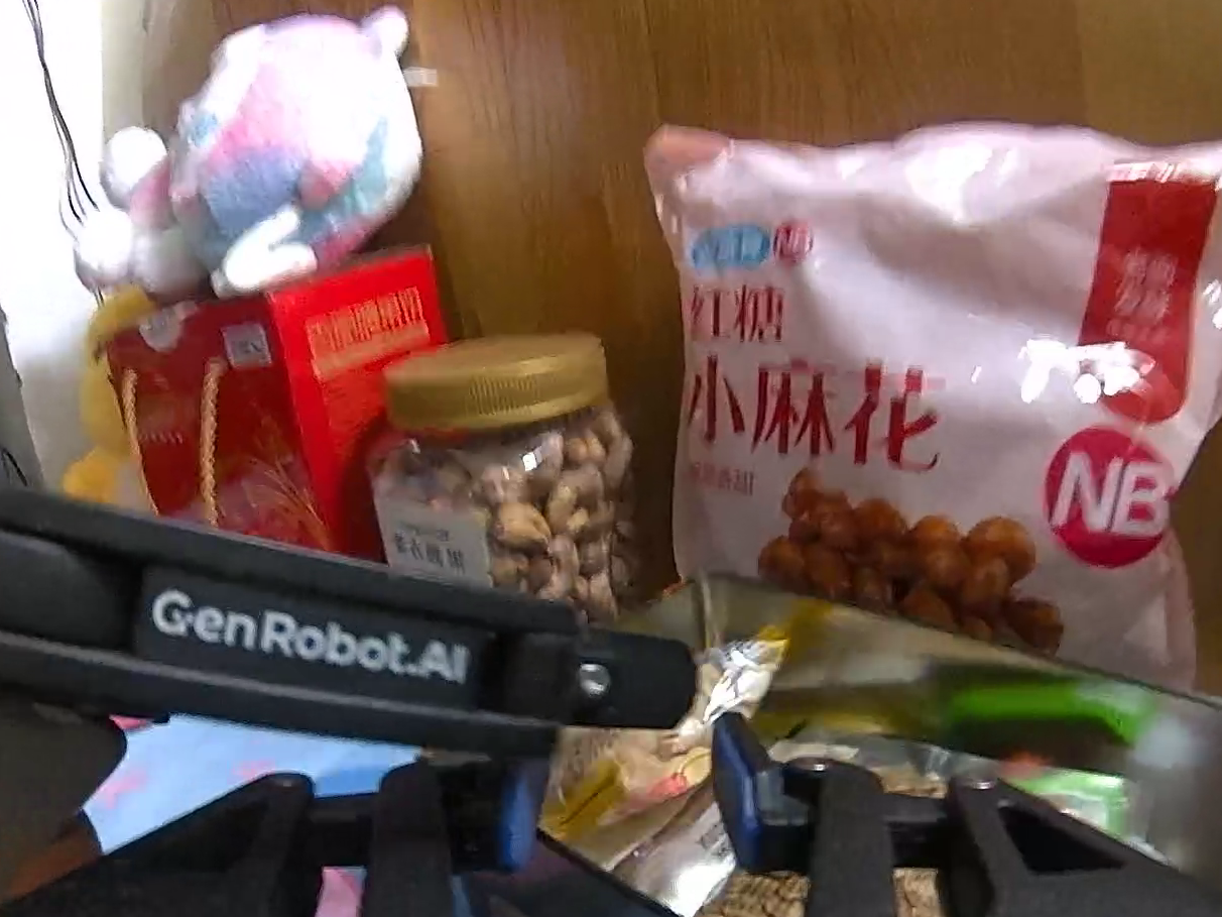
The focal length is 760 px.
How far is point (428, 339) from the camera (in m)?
0.343
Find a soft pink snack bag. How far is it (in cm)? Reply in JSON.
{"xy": [968, 322], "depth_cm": 21.3}
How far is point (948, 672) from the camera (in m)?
0.208
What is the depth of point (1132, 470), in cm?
19.0
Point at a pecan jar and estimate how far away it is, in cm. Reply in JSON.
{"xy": [508, 485], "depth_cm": 26.6}
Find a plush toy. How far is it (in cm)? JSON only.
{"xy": [295, 148], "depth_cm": 27.8}
